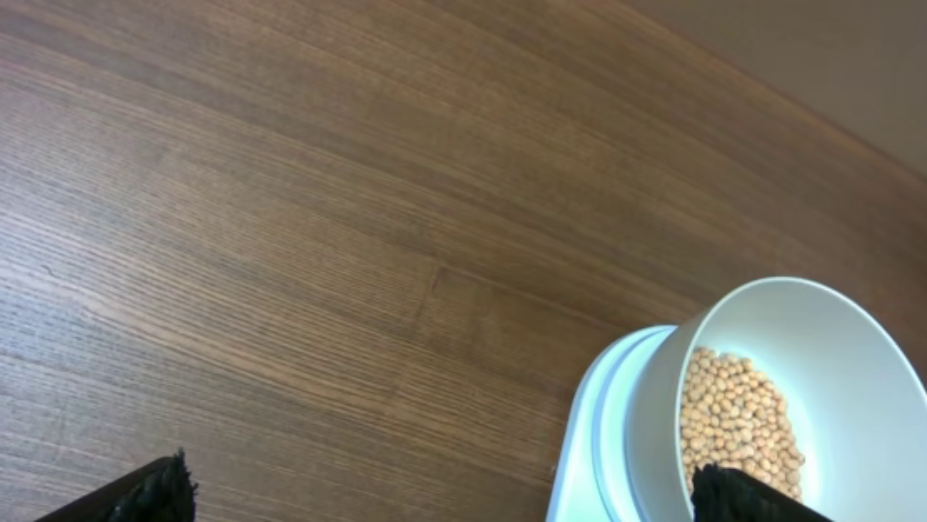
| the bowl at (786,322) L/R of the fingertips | Right. |
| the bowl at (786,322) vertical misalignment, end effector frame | 69 millimetres down. |
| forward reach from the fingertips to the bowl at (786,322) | 190 millimetres. |
